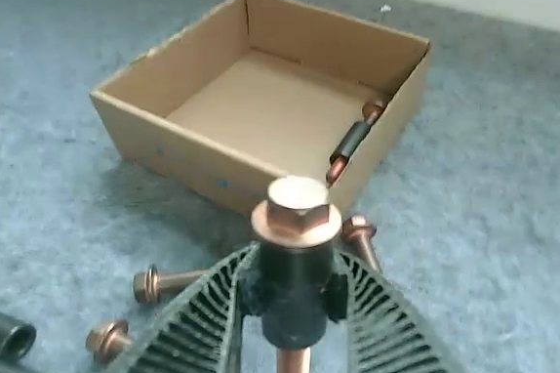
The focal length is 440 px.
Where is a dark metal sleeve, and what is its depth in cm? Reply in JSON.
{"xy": [16, 334], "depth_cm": 19.5}
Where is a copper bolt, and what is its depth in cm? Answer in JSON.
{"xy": [107, 339], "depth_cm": 19.3}
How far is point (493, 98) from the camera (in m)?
0.334
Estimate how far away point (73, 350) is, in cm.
20.3
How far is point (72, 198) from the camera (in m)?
0.263
